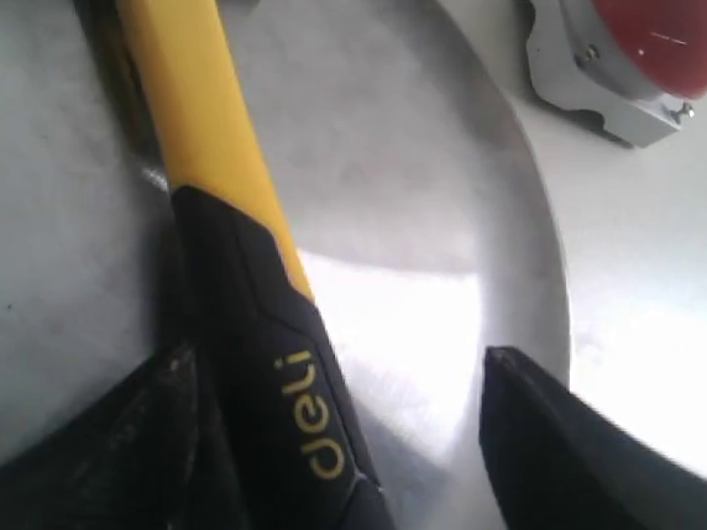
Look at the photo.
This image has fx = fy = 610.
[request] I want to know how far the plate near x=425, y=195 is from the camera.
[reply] Around 8.2in.
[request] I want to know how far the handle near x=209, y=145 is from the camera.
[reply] Around 5.6in.
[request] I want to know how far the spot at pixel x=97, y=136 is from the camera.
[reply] Around 6.1in.
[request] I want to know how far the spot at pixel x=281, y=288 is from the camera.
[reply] Around 5.3in.
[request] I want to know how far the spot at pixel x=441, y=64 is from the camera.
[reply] Around 9.1in.
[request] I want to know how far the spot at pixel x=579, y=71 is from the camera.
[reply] Around 9.4in.
